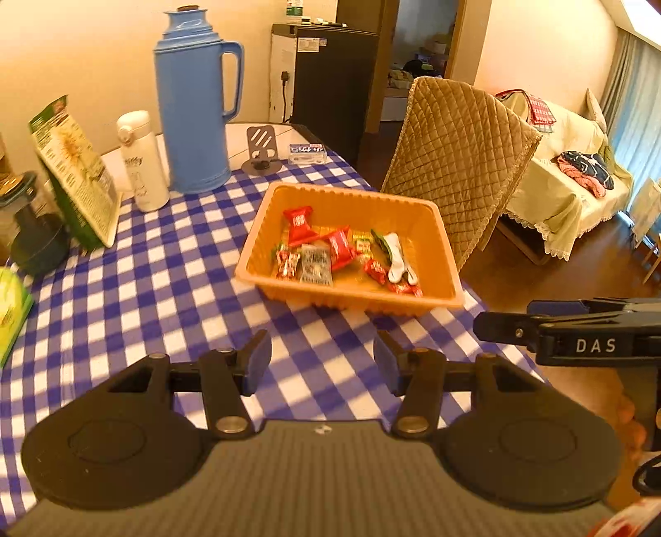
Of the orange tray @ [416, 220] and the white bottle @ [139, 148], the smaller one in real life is the white bottle.
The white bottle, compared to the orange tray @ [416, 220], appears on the left side in the image.
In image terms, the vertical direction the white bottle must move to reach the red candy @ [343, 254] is down.
